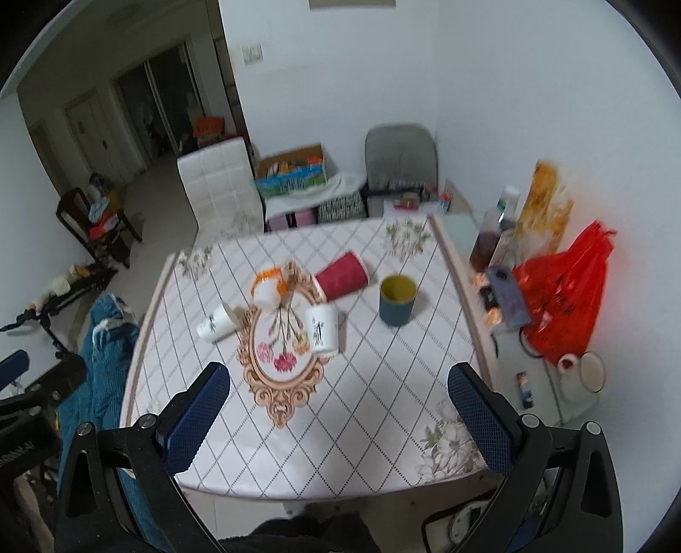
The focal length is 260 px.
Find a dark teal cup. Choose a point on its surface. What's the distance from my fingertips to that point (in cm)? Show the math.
Where the fingertips would meet: at (341, 361), depth ≈ 12.9 cm
Dark teal cup: at (398, 289), depth ≈ 50.5 cm
Ahead = object depth - fingertip depth = 50.5 - 12.9 = 37.6 cm
Right of the fingertips ≈ 11.5 cm
Down from the fingertips ≈ -3.8 cm
Distance = sqrt(ahead^2 + right^2 + down^2) = sqrt(37.6^2 + 11.5^2 + (-3.8)^2) = 39.5 cm
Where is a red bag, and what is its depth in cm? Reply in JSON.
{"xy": [561, 286], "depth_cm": 39.1}
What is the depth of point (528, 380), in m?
0.440
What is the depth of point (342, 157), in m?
1.299
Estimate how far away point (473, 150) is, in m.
0.861
